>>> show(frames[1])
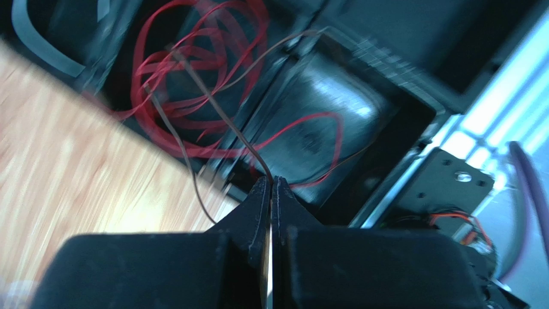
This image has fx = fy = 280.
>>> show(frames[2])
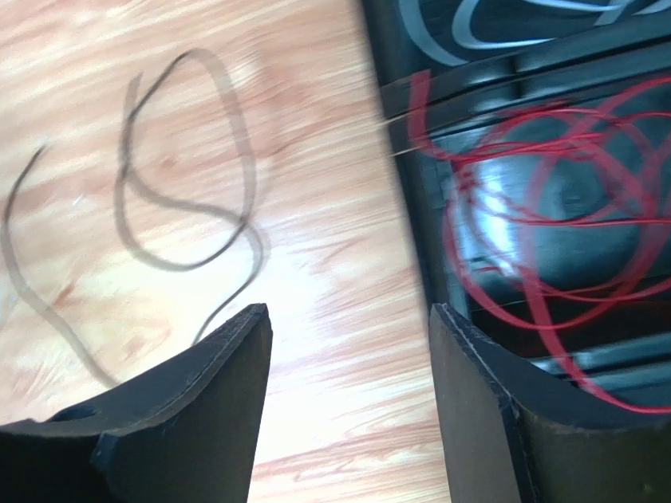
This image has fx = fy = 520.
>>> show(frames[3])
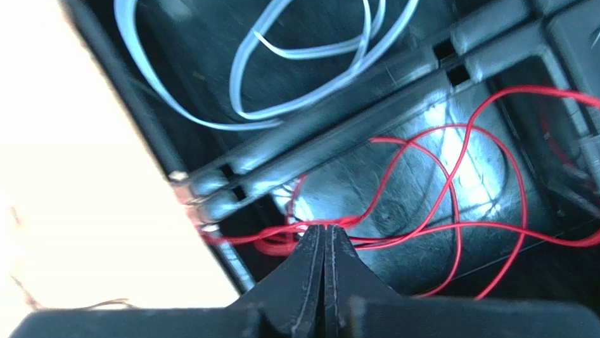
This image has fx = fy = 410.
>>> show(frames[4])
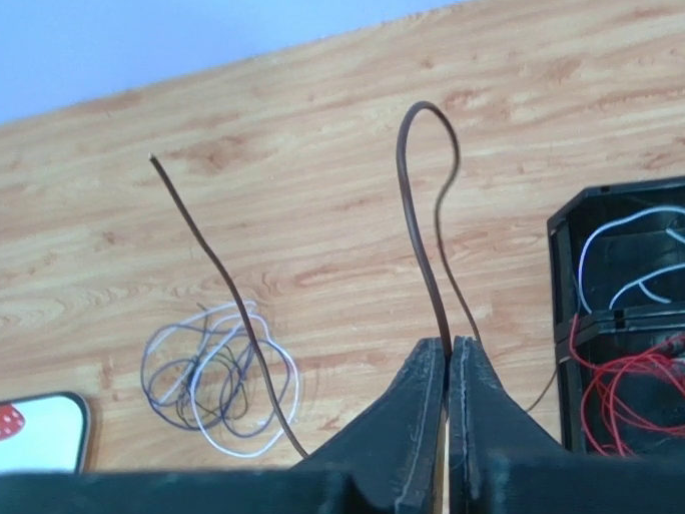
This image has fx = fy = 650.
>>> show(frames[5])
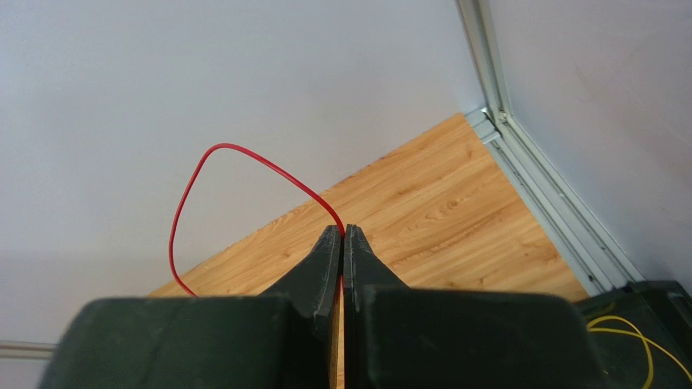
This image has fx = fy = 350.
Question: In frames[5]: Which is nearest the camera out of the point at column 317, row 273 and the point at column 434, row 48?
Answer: the point at column 317, row 273

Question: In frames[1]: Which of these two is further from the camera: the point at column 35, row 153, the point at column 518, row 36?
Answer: the point at column 35, row 153

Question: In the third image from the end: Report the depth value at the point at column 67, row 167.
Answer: 10.6 inches

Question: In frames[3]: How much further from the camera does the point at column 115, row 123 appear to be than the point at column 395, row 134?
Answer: 1.4 inches

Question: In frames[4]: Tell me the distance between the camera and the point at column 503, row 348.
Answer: 22.6 inches

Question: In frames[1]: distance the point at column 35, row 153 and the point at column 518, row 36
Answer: 18.3 inches

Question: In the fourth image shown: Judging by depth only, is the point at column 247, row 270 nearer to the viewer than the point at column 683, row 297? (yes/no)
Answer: no

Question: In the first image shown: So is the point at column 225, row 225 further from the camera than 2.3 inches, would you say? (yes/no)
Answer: yes

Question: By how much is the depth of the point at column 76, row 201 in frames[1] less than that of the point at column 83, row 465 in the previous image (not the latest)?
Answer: 14.8 inches

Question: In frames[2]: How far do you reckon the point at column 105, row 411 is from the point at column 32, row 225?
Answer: 11.5 inches

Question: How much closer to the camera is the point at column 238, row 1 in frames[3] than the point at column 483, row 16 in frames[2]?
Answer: 1.5 inches

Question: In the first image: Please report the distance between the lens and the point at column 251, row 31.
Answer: 10.4 inches

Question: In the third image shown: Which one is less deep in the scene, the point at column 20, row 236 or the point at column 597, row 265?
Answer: the point at column 597, row 265

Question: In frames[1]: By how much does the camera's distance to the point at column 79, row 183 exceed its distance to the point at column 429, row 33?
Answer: 2.8 inches

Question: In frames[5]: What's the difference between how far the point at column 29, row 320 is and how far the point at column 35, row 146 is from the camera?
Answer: 12.9 inches

